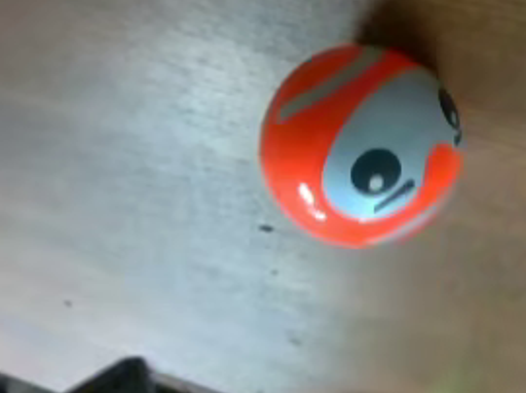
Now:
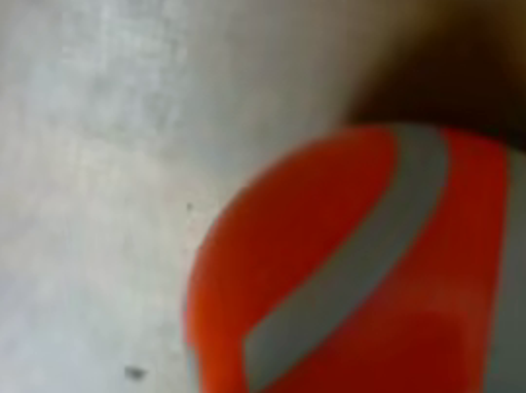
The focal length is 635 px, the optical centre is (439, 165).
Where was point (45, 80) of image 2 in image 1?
[246, 11]
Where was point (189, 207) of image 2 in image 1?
hidden
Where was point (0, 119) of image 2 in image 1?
[221, 37]
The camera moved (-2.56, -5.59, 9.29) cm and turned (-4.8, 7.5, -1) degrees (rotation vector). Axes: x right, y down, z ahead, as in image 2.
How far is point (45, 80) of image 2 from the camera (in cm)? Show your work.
In image 1: (246, 11)
Lens distortion: small
Without the rotation = (246, 11) rotated by (4.8, -7.5, 1) degrees = (148, -61)
Shift in y = -61 − 80 = -141 px
Pixels from centre = -61 − 165 = -226 px
Depth = (focal length × move down − pixels from centre × move ahead) ÷ shift = (635 × (-5.59) − (-226) × 9.29) ÷ (-141) = (-3549.65 − (-2099.54)) ÷ (-141) = -1450.11 ÷ (-141) = 10.3 cm
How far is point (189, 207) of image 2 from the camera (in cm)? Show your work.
In image 1: hidden, so can't triangulate
Estimated depth ≈ 11.4 cm
